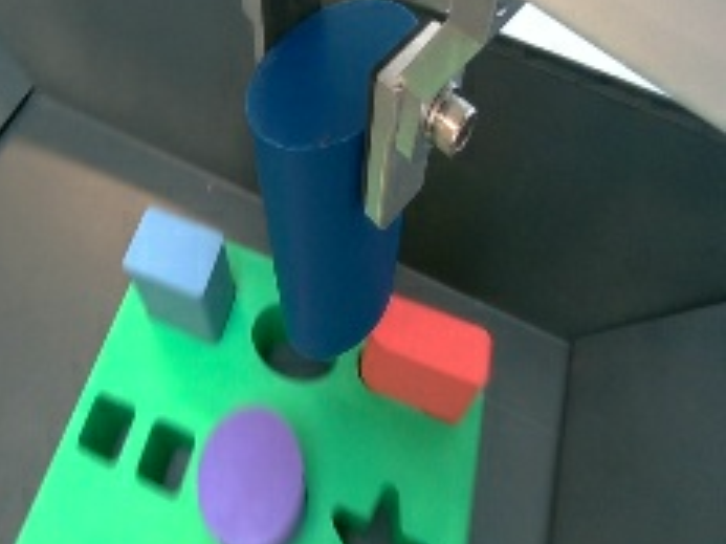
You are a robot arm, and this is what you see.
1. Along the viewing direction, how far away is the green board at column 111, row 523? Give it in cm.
Close to 26.6 centimetres.
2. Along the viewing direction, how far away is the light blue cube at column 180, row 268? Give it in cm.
Close to 27.2 centimetres.
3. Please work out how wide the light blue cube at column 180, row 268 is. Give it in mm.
I'd estimate 66 millimetres.
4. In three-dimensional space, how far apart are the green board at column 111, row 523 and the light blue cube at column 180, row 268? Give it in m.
roughly 0.111 metres
